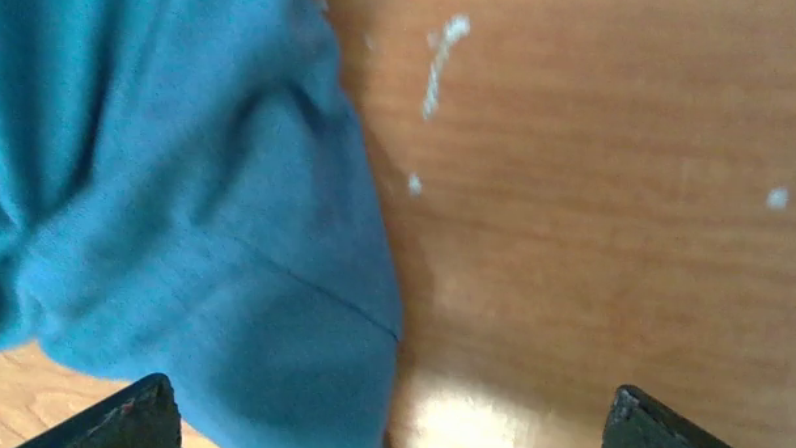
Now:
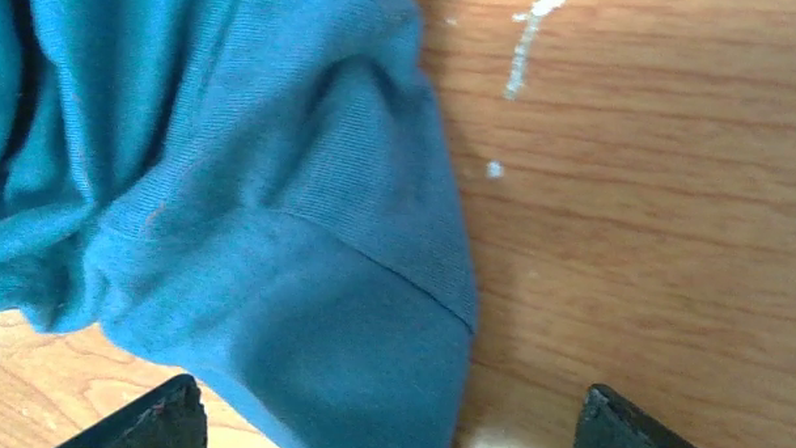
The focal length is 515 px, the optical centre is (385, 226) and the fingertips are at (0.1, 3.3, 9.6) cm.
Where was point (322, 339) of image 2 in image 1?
[256, 353]
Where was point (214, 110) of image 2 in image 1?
[140, 136]
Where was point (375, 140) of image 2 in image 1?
[298, 163]
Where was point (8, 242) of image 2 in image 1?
out of view
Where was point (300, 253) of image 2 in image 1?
[233, 271]
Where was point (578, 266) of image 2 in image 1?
[491, 274]
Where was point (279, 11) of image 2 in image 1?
[198, 39]
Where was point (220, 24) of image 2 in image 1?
[142, 50]
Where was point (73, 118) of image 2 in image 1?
out of view
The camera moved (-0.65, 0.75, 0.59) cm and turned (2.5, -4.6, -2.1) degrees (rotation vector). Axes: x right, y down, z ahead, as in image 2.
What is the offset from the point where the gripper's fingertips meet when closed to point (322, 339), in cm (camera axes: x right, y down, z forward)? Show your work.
In image 1: (256, 353)
Lens distortion: small
Corrected for the turn = (256, 353) rotated by (-2.5, 4.6, 2.1) degrees = (293, 371)
Disparity in y = 371 - 339 = 32 px
Pixels from centre = 371 - 226 = 145 px
Depth = (focal length · move down - pixels from centre · move ahead) / disparity = (515 · 0.75 - 145 · 0.59) / 32 = (386.25 - 85.55) / 32 = 300.7 / 32 = 9.4 cm
Right of the camera = (x - centre x) · depth / focal length = (322 - 385) · 9.4 / 515 = -1.1 cm
Down from the camera = (y - centre y) · depth / focal length = (339 - 226) · 9.4 / 515 = 2.1 cm
Offset = (right, down, depth) - fingertips = (-1.1, 2.1, 9.4) - (0.1, 3.3, 9.6) = (-1.2, -1.2, -0.2) cm
Between the fingers? maybe
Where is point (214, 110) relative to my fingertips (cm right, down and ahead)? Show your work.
In image 1: (140, 136)
Lens distortion: small
Corrected for the turn = (140, 136) rotated by (-2.5, 4.6, 2.1) degrees = (193, 154)
Disparity in y = 154 - 110 = 44 px
Pixels from centre = 154 - 226 = -72 px
Depth = (focal length · move down - pixels from centre · move ahead) / disparity = (515 · 0.75 - (-72) · 0.59) / 44 = (386.25 - (-42.48)) / 44 = 428.73 / 44 = 9.7 cm
Right of the camera = (x - centre x) · depth / focal length = (214 - 385) · 9.7 / 515 = -3.2 cm
Down from the camera = (y - centre y) · depth / focal length = (110 - 226) · 9.7 / 515 = -2.2 cm
Offset = (right, down, depth) - fingertips = (-3.2, -2.2, 9.7) - (0.1, 3.3, 9.6) = (-3.3, -5.5, 0.1) cm
Between the fingers? no
